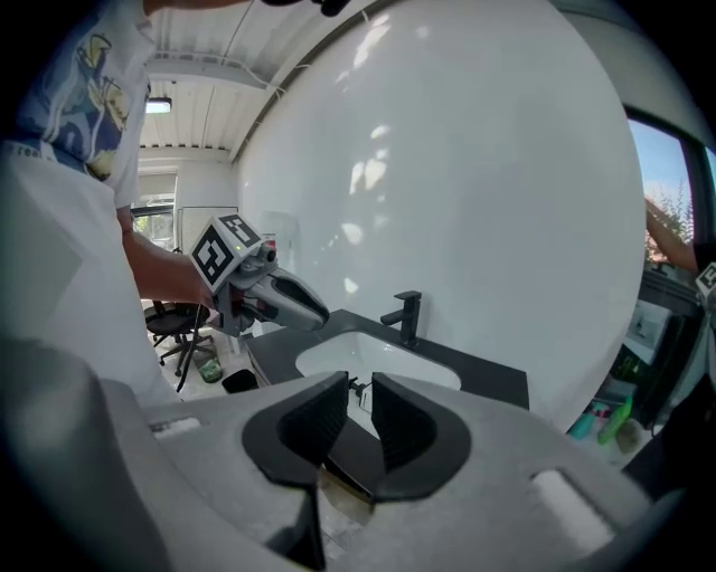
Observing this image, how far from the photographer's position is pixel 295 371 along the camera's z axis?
1.374 feet

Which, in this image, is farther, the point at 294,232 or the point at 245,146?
the point at 245,146

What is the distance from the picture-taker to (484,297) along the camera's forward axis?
17.32 inches

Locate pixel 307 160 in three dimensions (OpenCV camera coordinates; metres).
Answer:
(-0.335, -0.815, 0.922)

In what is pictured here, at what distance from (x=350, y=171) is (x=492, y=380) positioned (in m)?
0.961

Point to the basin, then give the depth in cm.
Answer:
(386,361), 56.2 cm

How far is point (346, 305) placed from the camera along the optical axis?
854mm

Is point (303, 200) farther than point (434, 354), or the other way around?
point (303, 200)

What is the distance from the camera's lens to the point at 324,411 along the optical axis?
73 millimetres

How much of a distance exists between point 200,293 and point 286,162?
54.74 inches

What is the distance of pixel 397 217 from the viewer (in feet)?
1.956

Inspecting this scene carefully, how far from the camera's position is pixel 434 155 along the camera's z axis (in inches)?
18.10

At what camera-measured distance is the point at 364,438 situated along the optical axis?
245 mm

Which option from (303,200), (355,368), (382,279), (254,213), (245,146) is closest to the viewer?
(355,368)

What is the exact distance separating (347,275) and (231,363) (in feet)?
5.081

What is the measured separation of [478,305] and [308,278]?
93.1 centimetres

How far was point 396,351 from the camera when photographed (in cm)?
54.7

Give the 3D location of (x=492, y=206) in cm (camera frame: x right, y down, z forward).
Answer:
(38.4, -23.0, 38.4)
